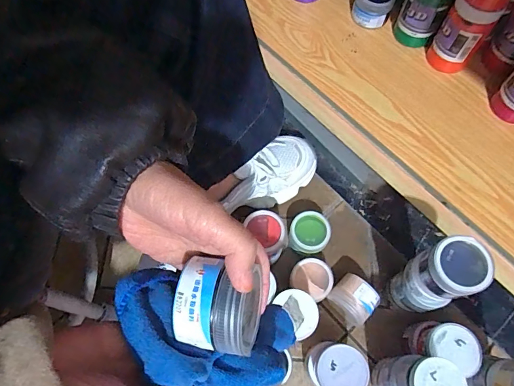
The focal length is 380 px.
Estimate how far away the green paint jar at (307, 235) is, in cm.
59.1
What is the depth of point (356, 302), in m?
0.527
